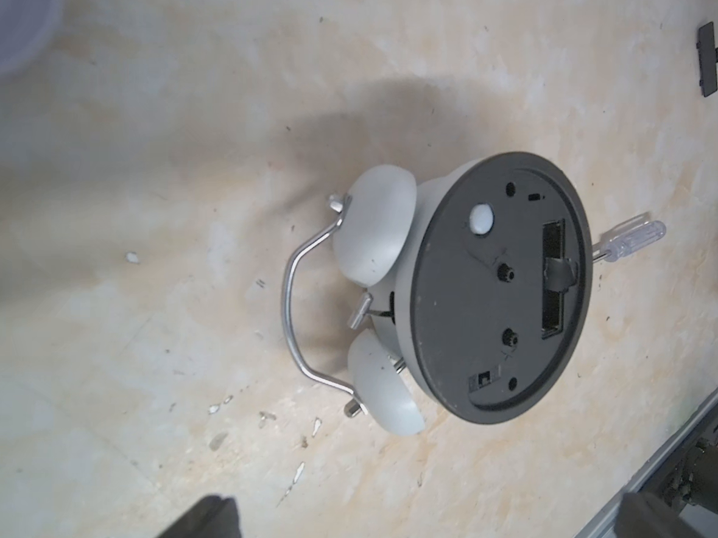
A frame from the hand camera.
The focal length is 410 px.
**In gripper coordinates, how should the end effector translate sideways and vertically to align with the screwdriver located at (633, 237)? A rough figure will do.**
17 centimetres to the right, 3 centimetres down

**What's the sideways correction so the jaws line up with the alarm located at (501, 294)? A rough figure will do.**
4 centimetres to the right

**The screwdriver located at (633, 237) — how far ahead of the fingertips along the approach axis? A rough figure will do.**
23 centimetres

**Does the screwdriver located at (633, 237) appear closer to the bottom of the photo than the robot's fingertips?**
no

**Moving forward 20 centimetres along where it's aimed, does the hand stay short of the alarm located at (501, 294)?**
no

